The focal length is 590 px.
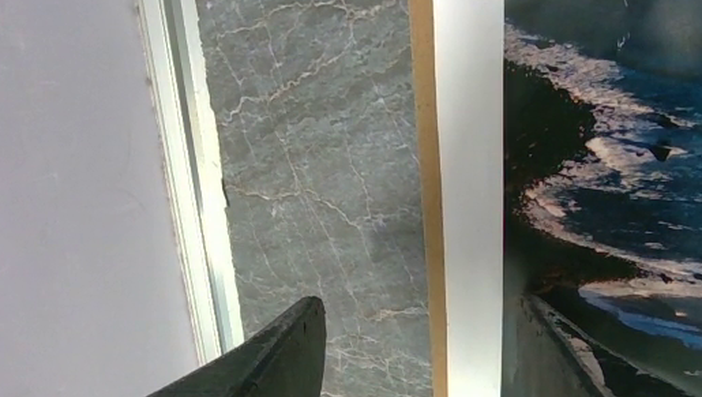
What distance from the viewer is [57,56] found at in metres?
0.244

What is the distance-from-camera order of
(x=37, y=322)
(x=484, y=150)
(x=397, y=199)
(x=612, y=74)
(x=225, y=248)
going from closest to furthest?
(x=612, y=74)
(x=484, y=150)
(x=397, y=199)
(x=225, y=248)
(x=37, y=322)

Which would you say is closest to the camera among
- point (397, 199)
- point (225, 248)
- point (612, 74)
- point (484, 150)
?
point (612, 74)

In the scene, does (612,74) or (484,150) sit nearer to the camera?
(612,74)

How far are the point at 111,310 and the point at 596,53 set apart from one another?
0.773 feet

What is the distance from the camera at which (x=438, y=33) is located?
0.139 metres

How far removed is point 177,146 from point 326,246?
0.125 meters

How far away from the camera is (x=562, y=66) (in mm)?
125

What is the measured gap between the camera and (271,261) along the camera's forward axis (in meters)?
0.196

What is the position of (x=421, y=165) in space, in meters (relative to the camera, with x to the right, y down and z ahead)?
(0.019, -0.008, 0.154)

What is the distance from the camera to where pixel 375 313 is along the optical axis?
178 mm

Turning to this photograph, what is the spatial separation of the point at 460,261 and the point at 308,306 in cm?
4.3

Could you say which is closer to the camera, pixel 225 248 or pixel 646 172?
pixel 646 172

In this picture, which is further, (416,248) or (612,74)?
(416,248)

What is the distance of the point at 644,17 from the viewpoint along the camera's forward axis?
0.113 meters

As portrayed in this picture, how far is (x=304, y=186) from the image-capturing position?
17.9cm

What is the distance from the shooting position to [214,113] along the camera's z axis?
0.191 meters

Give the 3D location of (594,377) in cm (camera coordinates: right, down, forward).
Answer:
(3.8, 2.8, 8.6)

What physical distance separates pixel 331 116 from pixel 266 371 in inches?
3.41

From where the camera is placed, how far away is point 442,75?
0.465 feet

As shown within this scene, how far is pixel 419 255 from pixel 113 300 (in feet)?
0.560

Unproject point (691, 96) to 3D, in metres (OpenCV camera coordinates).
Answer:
(0.068, -0.021, 0.111)

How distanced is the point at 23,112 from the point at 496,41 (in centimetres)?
18.4
